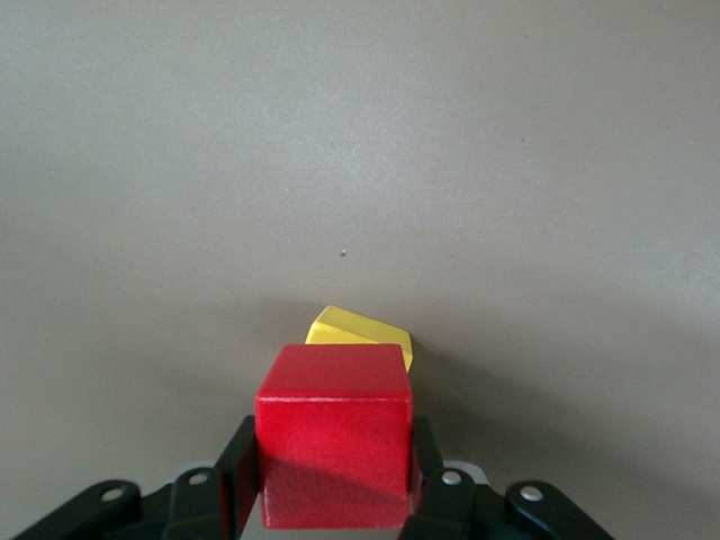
**Question:** hey which is further back, the point at [579, 376] or the point at [215, 512]
**Answer:** point at [579, 376]

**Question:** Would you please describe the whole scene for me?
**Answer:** A gripper with two black fingers has a red block between them, above a plain grey surface. A yellow block-like object is partly hidden behind the red block, and a shadow falls to the right. The rest of the surface is mostly empty, apart from a few tiny specks.

**Question:** From this vantage point, how far off is the point at [560, 246]? [centimetres]
**Answer:** 23.9

**Question:** Which is nearer in depth, the point at [89, 522] or the red block located at [334, 432]?
**Answer:** point at [89, 522]

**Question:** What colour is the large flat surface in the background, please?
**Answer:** The surface is grey.

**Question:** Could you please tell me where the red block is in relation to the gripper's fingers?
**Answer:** The red block is between the two fingers of the gripper.

